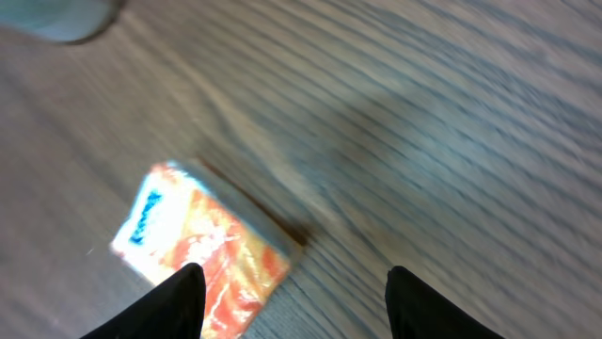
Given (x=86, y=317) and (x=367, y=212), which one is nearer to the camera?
(x=367, y=212)

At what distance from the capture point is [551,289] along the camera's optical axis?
0.418 feet

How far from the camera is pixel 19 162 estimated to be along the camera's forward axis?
0.182 meters

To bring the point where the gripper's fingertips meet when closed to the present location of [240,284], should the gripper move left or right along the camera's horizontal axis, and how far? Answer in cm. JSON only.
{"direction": "left", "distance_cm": 2.4}

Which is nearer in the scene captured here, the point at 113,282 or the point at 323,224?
the point at 323,224

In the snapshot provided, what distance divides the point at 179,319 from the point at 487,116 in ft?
0.452

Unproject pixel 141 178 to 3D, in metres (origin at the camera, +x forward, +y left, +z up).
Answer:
(0.165, 0.085, -0.005)

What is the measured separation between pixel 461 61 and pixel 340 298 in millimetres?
120

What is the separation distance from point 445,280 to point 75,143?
8.16 inches

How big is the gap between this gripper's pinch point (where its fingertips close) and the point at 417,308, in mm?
37

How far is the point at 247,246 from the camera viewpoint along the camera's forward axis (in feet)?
0.416

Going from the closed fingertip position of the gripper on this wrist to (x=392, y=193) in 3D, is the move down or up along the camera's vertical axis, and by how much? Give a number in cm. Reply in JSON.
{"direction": "up", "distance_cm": 2.3}

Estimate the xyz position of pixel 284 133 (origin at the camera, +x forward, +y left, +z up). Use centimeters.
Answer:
(14.8, 0.7, 1.7)

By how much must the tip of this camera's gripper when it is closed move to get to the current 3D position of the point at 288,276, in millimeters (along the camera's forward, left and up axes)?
(56, 5, -18)

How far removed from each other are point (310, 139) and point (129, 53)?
111 mm

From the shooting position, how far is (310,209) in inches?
5.79

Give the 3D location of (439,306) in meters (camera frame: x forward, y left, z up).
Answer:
(0.066, -0.031, -0.030)

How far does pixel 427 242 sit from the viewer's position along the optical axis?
13.7cm

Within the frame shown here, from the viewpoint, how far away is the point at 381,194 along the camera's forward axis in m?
0.140

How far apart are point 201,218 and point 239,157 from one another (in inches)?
1.46

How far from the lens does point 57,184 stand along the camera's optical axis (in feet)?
0.580

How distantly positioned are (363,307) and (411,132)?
0.084 metres

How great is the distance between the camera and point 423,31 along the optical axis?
134mm

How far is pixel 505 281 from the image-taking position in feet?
0.429
